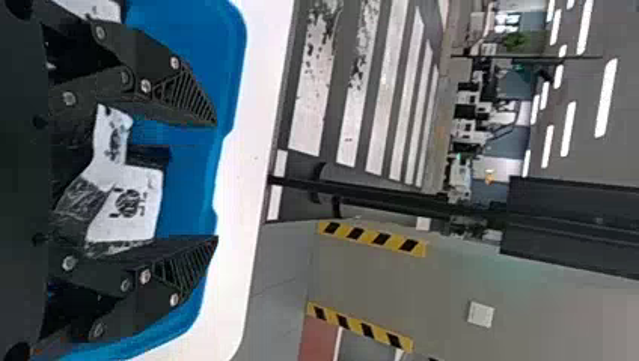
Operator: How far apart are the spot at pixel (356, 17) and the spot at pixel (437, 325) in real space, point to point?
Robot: Close to 7.6 feet.
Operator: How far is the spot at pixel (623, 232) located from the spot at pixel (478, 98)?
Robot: approx 28.0 feet
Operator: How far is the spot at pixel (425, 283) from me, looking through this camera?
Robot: Roughly 6.9 feet from the viewpoint.
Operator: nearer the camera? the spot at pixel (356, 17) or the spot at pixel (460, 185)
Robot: It looks like the spot at pixel (356, 17) is nearer.
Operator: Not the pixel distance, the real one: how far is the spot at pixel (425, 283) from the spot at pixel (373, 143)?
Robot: About 5.4 feet apart.
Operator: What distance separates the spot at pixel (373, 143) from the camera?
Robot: I'd say 11.0 feet.
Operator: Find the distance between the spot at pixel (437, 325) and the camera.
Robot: I'd say 6.7 feet.
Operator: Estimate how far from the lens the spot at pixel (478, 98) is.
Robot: I'd say 28.6 feet.
